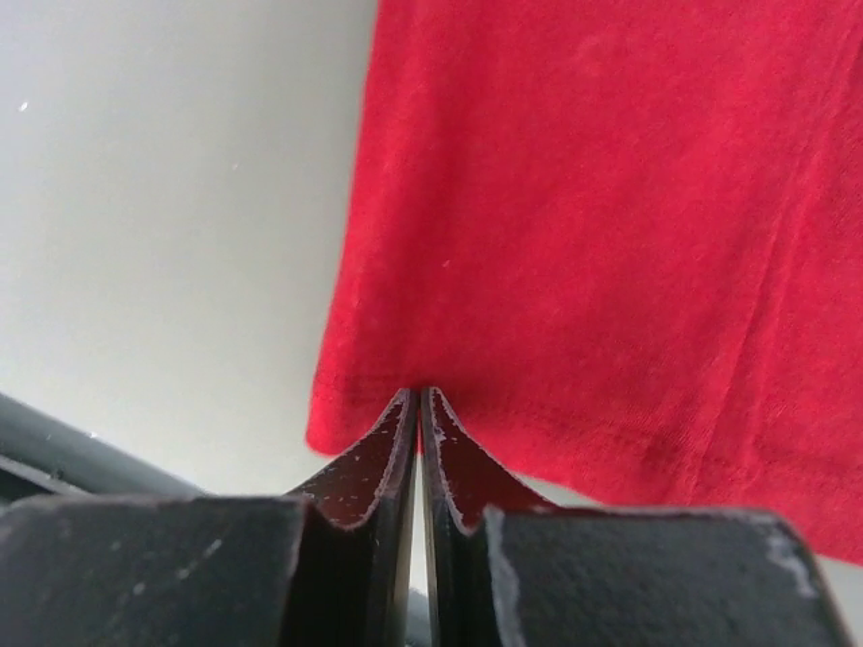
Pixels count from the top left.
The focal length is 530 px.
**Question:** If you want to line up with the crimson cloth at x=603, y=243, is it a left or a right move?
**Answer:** right

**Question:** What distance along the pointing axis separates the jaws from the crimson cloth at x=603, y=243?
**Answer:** 2.2 centimetres

